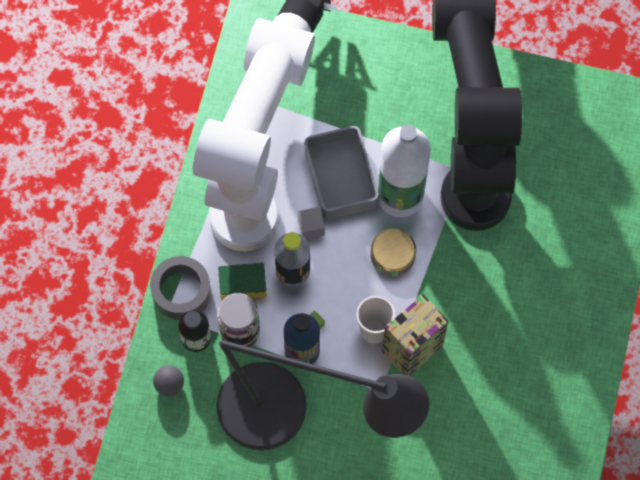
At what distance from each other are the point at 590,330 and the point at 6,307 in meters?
1.489

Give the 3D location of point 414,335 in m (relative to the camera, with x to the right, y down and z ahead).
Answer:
(0.166, 0.168, 3.360)

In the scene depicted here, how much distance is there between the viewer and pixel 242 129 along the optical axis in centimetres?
321.9

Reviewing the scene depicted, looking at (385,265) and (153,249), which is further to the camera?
(153,249)

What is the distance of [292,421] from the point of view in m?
3.457

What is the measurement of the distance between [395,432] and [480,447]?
1.301 ft

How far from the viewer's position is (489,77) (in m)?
3.376

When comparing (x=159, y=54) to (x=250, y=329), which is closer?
(x=250, y=329)

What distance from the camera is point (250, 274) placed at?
138.82 inches

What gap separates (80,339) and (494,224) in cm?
119.7

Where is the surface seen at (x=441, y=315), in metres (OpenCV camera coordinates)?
(0.215, 0.133, 3.372)

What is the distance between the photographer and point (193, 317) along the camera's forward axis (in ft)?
11.215

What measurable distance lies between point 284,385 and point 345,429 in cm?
13.7

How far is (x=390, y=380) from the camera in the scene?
10.045 ft

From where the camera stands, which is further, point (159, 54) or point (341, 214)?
point (159, 54)

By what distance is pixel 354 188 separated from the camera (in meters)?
3.623

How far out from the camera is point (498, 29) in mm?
4625
